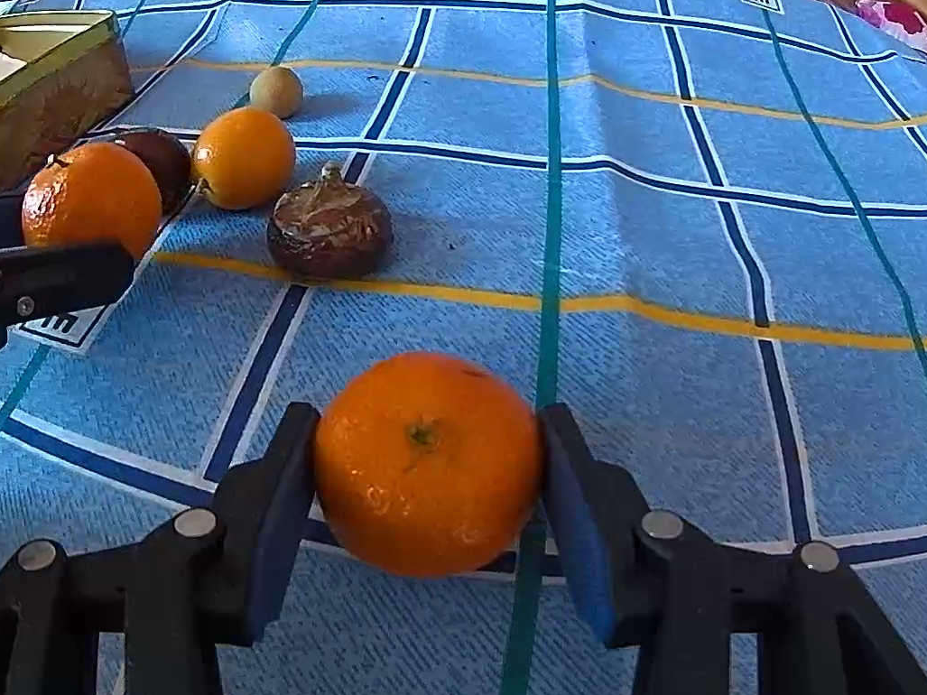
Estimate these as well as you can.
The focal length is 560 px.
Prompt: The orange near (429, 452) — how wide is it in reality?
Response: That'd be about 4.3 cm.

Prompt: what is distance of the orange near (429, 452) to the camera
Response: The depth is 9.3 cm.

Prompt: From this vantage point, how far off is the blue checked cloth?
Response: About 16.3 cm.

